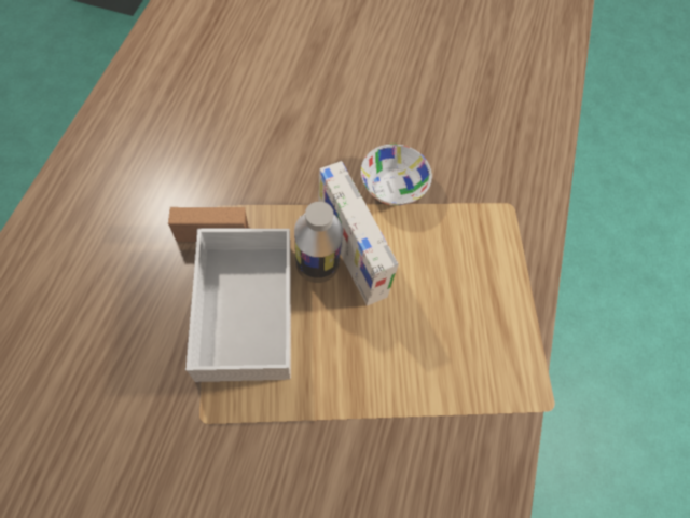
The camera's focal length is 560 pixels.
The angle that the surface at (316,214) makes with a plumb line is 90 degrees.
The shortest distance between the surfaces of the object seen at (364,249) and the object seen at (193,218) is 9.3 cm.
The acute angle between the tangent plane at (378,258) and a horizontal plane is 0 degrees.
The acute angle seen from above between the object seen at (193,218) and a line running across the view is 2 degrees.
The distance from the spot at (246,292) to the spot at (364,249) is 16.6 cm.
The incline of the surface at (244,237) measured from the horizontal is 90 degrees.
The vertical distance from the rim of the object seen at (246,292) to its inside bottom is 4.8 cm.
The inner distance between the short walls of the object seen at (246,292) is 16.2 cm.
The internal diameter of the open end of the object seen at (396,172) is 9.1 cm.
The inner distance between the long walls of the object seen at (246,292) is 10.1 cm.
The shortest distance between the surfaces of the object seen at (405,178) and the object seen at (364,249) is 3.3 cm.
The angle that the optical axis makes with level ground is 64 degrees.
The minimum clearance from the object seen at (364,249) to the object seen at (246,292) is 5.5 cm.
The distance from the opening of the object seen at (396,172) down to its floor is 3.1 cm.
